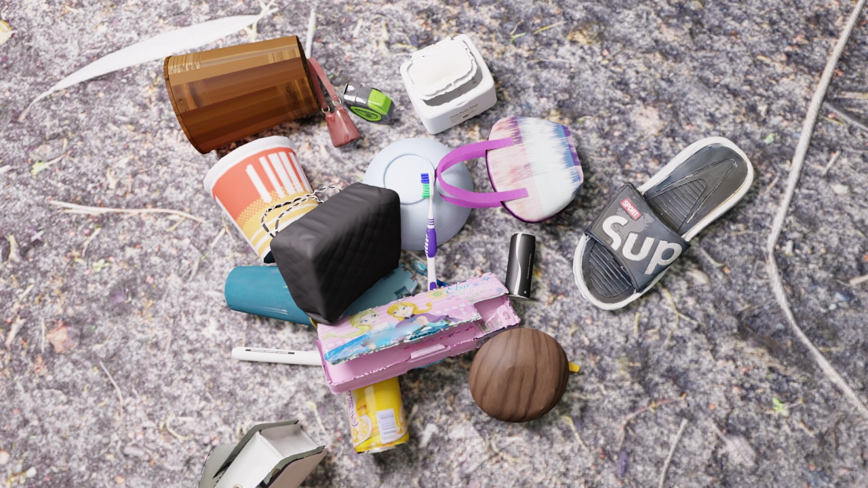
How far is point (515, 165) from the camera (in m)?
0.716
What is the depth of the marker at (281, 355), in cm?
79.4
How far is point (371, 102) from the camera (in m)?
0.816
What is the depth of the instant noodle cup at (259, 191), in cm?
79.3
